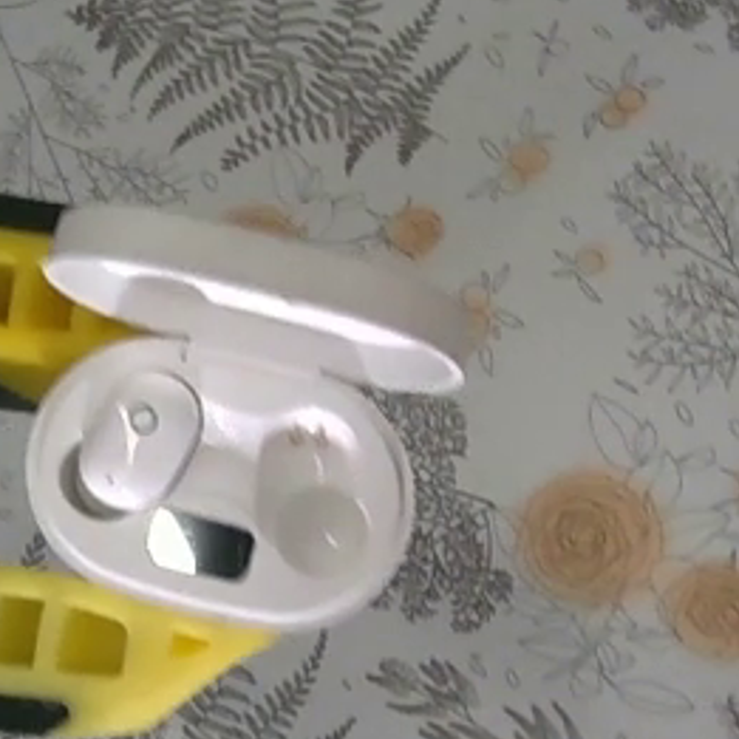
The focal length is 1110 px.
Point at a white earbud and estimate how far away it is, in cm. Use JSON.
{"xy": [140, 445], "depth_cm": 16.5}
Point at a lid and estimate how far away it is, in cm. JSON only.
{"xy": [171, 276], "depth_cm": 13.7}
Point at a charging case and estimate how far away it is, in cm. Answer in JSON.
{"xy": [284, 519], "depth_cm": 16.6}
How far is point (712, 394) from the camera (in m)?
0.33
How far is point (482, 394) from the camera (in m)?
0.35
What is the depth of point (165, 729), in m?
0.35
